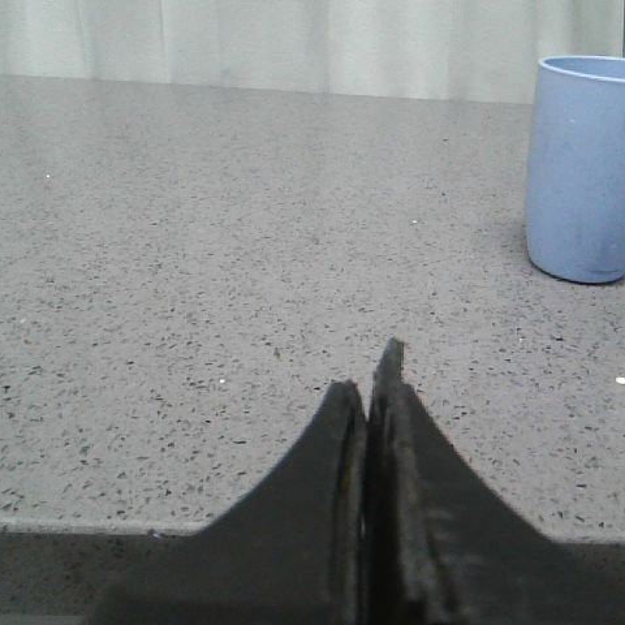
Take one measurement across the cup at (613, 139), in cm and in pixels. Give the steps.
Physical size ~ 12.0 cm
Endpoints: (594, 282), (624, 59)
Size in pixels = sqrt((624 - 594)**2 + (282 - 59)**2) = 225 px
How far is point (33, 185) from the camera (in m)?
0.426
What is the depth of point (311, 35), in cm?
73.0
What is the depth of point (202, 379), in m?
0.247
